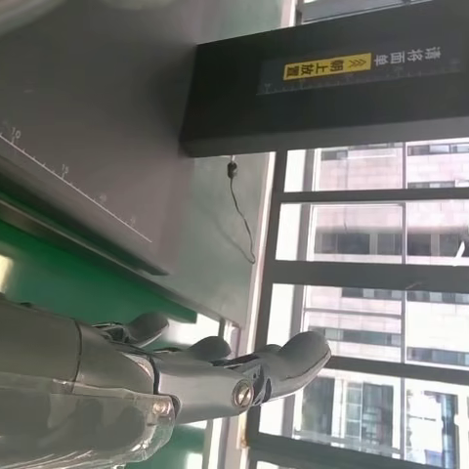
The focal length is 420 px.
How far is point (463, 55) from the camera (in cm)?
38.9
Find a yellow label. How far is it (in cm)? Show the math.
Location: (344, 63)
Endpoints: (283, 72), (372, 61)
Apparent span = √((372 - 283)² + (72 - 61)²) = 90 px
True span ≈ 9.1 cm
Distance = focal length · true span / apparent span = 420 · 9.1 / 90 = 42.5 cm
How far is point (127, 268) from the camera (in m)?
0.447
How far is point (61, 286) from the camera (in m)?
0.407
